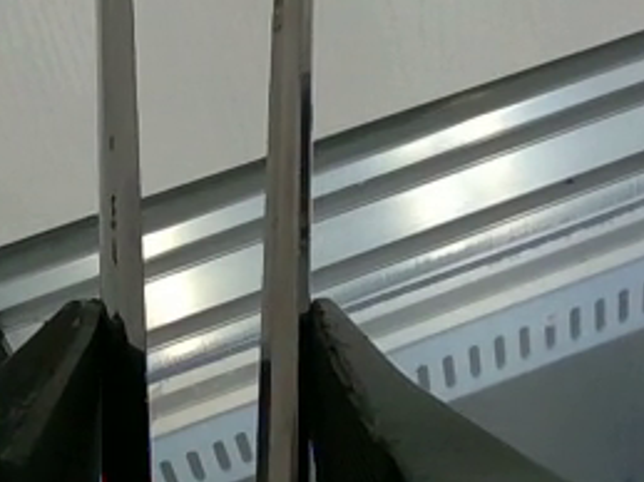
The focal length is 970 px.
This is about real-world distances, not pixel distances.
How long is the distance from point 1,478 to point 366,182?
26.5 cm

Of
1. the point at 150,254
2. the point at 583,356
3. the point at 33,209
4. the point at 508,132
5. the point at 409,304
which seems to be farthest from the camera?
the point at 583,356

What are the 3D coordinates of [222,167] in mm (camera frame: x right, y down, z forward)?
(-33, -24, 317)

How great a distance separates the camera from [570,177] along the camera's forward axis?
0.369 metres

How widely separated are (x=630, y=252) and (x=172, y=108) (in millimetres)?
200

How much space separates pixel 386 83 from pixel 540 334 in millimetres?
141

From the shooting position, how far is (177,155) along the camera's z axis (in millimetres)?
309

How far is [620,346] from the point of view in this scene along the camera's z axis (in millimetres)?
431

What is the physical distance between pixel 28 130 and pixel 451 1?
139 mm

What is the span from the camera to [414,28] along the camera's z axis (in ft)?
1.029

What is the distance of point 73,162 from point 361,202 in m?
0.102

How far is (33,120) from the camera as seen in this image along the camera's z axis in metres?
0.285

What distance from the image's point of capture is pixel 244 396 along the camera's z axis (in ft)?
1.222

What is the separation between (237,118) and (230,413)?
0.125 m

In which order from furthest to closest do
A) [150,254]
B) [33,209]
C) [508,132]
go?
[508,132] → [150,254] → [33,209]

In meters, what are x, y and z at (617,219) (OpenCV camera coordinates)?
(0.112, -0.009, 0.388)

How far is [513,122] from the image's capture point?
347 mm

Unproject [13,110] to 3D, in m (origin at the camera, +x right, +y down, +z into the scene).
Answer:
(-0.092, -0.039, 0.281)

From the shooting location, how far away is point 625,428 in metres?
0.466

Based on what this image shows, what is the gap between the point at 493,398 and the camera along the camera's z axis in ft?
1.385

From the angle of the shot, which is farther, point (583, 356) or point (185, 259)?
point (583, 356)

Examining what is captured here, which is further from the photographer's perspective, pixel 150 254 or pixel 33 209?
pixel 150 254
